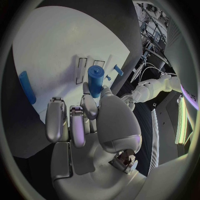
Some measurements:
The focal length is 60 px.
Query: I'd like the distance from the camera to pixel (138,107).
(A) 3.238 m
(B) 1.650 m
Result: (B) 1.650 m
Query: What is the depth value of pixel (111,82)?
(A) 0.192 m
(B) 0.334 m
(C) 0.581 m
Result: (B) 0.334 m
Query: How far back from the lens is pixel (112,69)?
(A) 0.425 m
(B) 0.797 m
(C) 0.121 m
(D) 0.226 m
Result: (D) 0.226 m
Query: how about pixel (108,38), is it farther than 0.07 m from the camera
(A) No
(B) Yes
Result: (B) Yes
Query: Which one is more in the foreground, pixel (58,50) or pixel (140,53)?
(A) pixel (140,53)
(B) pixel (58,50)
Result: (B) pixel (58,50)
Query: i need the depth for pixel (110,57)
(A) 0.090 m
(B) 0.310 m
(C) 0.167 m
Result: (C) 0.167 m
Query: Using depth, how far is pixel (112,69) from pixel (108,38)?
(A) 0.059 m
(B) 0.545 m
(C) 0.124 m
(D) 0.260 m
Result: (C) 0.124 m
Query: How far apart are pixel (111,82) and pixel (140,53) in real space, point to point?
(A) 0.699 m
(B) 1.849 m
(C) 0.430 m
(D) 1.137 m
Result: (C) 0.430 m
